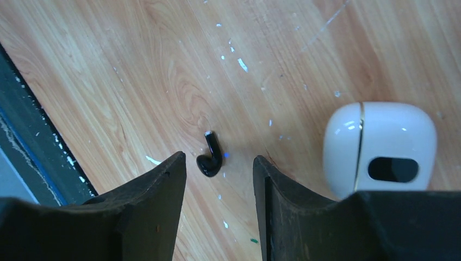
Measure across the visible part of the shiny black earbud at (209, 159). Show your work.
Physical size ≈ 2.6 cm
Edges: (205, 174), (216, 139)
Size in pixels = √((216 - 205)² + (174 - 139)²) = 37 px
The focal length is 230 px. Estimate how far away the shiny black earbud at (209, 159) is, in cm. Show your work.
Depth = focal length · physical size / size in pixels = 230 · 2.6 / 37 = 16.2 cm
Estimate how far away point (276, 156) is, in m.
0.148
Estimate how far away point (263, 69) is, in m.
0.132
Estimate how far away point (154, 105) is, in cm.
17.4
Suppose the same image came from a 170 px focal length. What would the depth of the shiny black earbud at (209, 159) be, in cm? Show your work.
Depth = focal length · physical size / size in pixels = 170 · 2.6 / 37 = 11.9 cm
